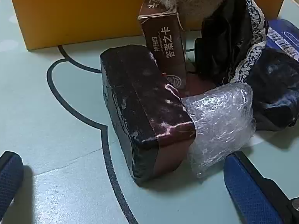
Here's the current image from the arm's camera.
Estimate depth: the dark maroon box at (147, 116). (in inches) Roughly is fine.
about 3 in
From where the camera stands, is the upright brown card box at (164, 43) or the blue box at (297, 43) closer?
the upright brown card box
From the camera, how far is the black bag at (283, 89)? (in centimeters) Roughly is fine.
about 10 cm
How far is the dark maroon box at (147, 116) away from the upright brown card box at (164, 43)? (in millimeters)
about 45 mm
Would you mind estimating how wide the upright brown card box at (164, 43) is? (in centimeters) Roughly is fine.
about 2 cm
